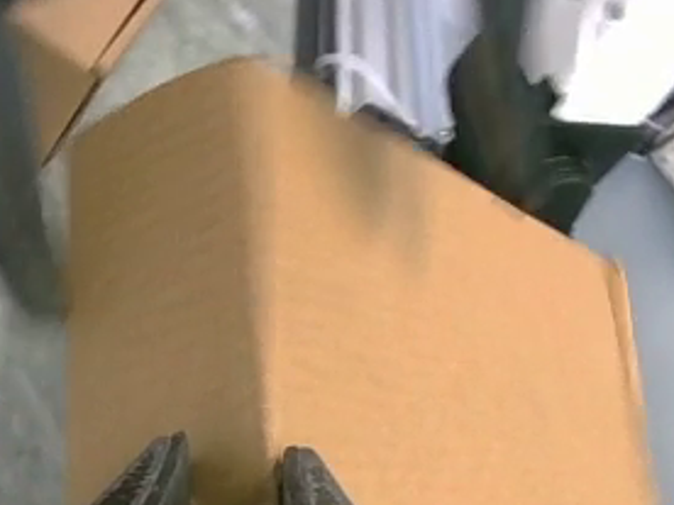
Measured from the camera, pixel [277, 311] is one hundred fifty-two millimetres away.
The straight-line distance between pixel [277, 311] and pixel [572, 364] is one hundred twenty-seven millimetres.
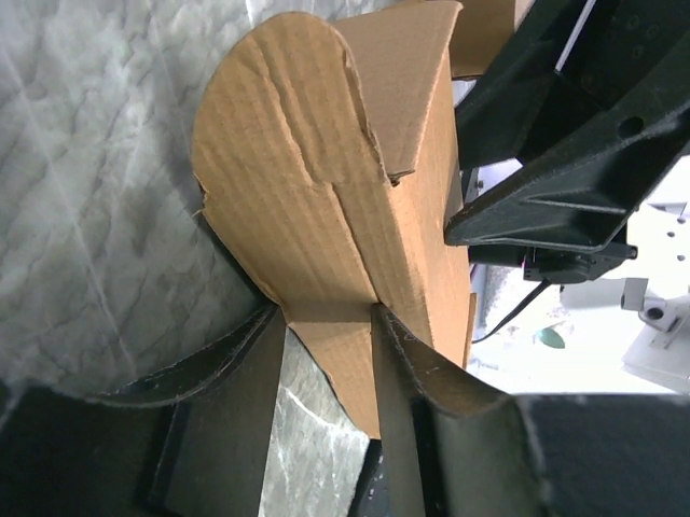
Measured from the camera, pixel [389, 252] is one hundred fifteen millimetres away.
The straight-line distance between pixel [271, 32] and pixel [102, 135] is forty-one millimetres.
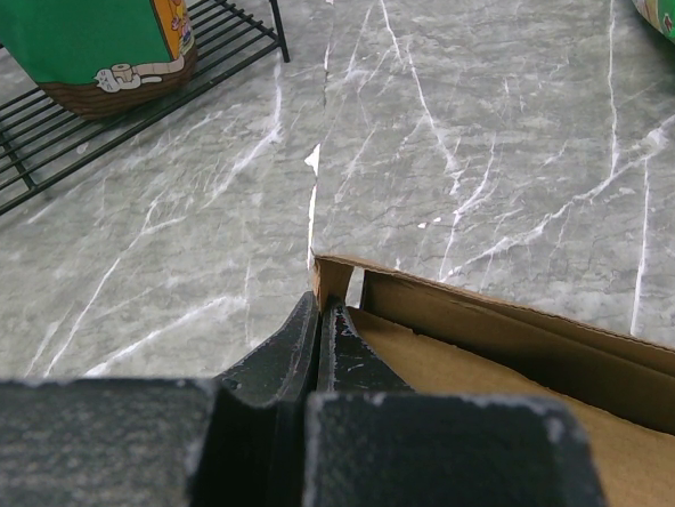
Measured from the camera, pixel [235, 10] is three hundred eighty-four millimetres away.
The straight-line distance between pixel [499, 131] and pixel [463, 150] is thirty-two millimetres.
